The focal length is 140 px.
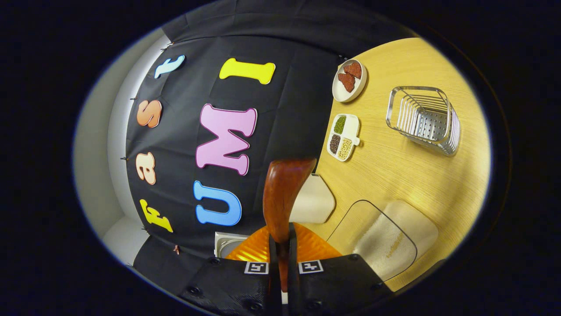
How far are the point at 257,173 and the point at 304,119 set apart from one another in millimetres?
395

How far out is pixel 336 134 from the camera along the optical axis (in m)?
0.47

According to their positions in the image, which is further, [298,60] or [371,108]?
[298,60]

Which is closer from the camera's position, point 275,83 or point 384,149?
point 384,149

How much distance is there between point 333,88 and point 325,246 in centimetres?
56.7

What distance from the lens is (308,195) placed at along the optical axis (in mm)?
393

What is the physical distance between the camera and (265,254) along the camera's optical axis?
0.245ft

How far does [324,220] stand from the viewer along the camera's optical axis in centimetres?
43.5

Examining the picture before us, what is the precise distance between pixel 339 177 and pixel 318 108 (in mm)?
432

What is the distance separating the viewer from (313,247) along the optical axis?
0.08 meters

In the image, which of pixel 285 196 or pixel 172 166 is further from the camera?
pixel 172 166

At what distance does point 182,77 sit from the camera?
1.742 ft

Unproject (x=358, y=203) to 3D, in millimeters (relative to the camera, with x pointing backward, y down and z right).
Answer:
(-311, 126, 202)

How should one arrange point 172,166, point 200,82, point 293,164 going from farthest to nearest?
point 172,166, point 200,82, point 293,164

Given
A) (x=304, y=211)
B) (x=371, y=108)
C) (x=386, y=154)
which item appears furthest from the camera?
(x=304, y=211)

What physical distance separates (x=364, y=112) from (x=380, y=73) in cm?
14.5

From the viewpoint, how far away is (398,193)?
0.20 metres

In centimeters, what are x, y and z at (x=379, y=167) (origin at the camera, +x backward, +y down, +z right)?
(-26.4, 1.9, 22.5)

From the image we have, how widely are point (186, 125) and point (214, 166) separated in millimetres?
307

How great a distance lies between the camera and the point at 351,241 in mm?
280

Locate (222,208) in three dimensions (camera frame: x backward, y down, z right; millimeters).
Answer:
(-749, 324, -350)

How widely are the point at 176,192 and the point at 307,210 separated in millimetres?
805

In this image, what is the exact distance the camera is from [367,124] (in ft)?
1.03
